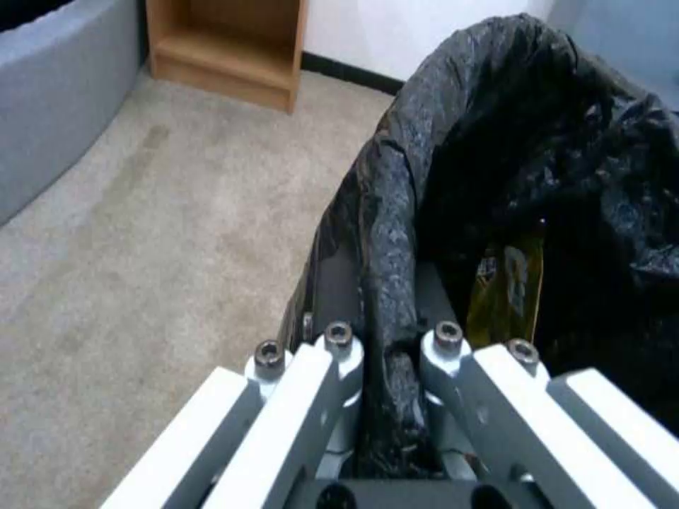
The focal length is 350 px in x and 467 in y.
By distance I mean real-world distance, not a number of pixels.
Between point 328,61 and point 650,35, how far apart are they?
101.8cm

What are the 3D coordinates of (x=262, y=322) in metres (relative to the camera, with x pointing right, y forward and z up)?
(-0.126, 0.556, -0.084)

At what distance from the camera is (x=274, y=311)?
1.886 feet

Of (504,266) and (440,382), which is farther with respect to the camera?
(504,266)

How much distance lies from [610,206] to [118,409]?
51.2 centimetres

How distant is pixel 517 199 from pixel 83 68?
79.3 cm

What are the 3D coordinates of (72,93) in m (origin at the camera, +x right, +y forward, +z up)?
(-0.502, 0.639, 0.224)

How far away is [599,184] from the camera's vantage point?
0.18 m

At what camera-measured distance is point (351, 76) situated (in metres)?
1.29

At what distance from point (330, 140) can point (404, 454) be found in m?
0.95

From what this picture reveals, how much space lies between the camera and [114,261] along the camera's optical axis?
0.56m

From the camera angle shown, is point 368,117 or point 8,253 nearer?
point 8,253

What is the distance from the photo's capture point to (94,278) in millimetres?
529

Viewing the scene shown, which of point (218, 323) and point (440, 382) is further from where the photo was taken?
point (218, 323)

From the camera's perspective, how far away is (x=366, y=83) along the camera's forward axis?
130.2cm

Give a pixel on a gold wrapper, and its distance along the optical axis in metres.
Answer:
(506, 283), 0.217 metres

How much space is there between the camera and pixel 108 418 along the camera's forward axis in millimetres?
416

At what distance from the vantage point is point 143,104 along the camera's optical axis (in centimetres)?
86.1
